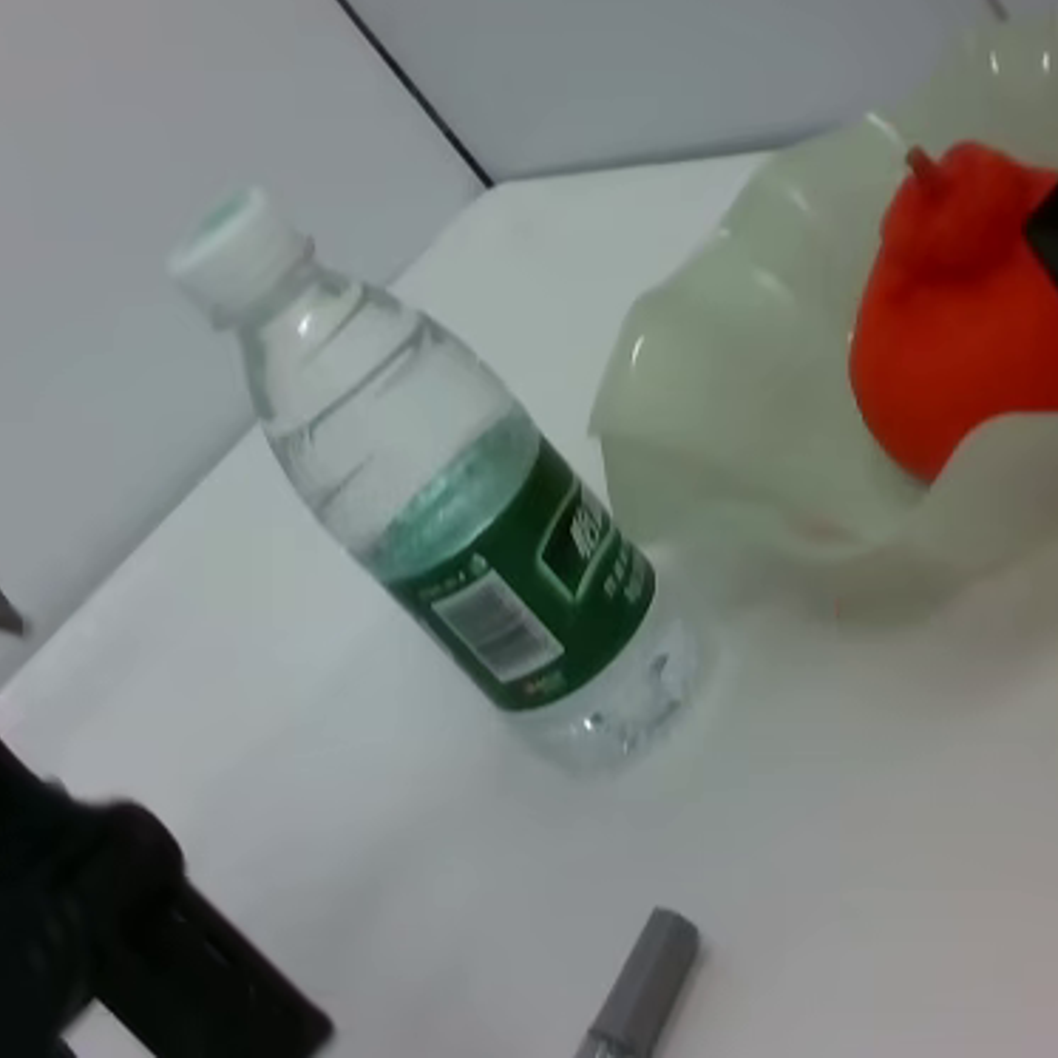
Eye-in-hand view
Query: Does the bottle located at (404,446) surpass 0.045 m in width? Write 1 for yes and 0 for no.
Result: 1
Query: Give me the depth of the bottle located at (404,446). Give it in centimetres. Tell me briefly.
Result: The depth of the bottle located at (404,446) is 42.7 cm.
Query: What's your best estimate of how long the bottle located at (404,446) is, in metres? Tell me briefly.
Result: Judging from the image, the bottle located at (404,446) is about 0.181 m long.
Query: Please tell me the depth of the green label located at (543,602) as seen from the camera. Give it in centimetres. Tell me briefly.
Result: The green label located at (543,602) lies at roughly 44.1 cm from the camera.
